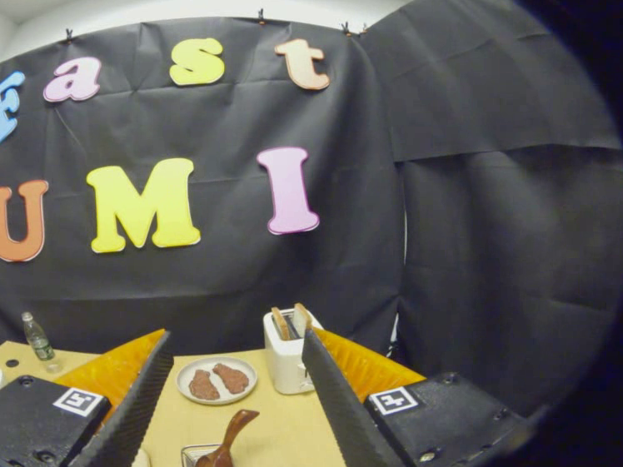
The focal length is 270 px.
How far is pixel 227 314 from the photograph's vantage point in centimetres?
78.1

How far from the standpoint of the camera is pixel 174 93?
27.66 inches

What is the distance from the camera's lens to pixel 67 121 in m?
0.530

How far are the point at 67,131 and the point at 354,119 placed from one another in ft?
3.466

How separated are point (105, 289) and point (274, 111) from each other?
2.904ft

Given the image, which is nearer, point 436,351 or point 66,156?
point 66,156

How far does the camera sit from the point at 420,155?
90.8 centimetres

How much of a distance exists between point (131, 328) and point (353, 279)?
2.574 feet

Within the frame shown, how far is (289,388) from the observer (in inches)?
19.67

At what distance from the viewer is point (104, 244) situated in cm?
62.9

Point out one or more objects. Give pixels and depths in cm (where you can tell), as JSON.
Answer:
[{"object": "pale wooden table", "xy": [275, 449]}, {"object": "plate", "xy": [216, 379], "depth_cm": 54.4}]

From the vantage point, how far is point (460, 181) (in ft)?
2.557

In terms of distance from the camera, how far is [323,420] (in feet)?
1.400

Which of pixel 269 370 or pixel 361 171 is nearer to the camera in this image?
pixel 269 370

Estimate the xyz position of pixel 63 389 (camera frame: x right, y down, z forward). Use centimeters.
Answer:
(-7.4, 6.2, 4.3)

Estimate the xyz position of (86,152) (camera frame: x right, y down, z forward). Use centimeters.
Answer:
(-69.0, -30.3, 58.4)

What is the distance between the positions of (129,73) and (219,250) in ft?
2.651

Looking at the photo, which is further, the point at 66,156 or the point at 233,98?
the point at 233,98
